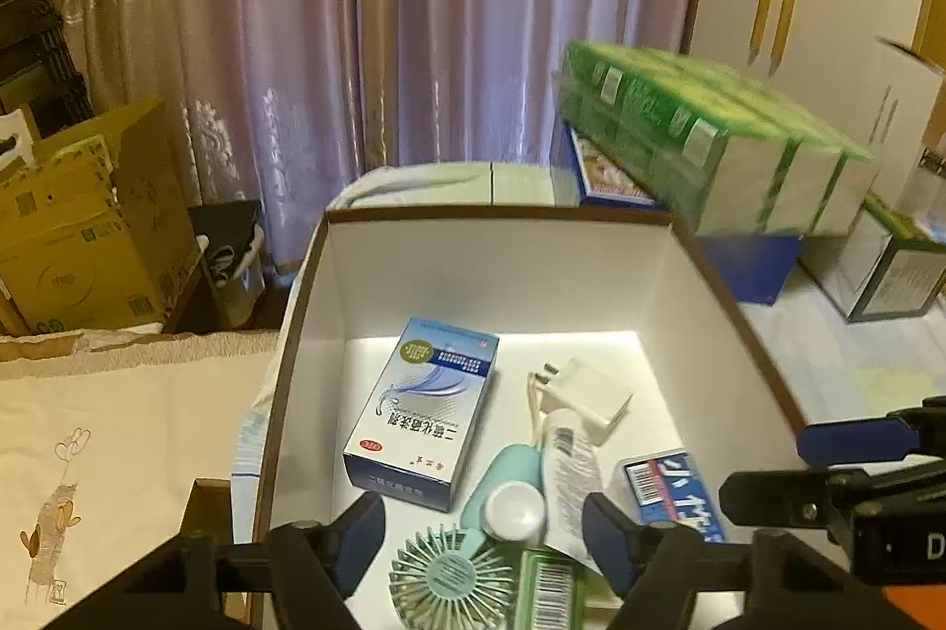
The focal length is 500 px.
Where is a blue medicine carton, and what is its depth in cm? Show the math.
Location: (424, 411)
Edge pixels: (371, 393), (476, 427)
Apparent size = √((476 − 371)² + (427 − 393)²) = 110 px
Actual size ≈ 6.7 cm
Distance = focal length × actual size ÷ apparent size = 500 × 6.7 ÷ 110 = 30.5 cm
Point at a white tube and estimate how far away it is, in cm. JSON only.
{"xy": [567, 471], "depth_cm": 26.3}
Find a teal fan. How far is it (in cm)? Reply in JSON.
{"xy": [454, 581], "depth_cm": 23.3}
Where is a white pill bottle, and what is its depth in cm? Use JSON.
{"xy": [514, 511], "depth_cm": 22.0}
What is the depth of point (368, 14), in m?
0.980
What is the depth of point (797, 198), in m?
0.358
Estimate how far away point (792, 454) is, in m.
0.214
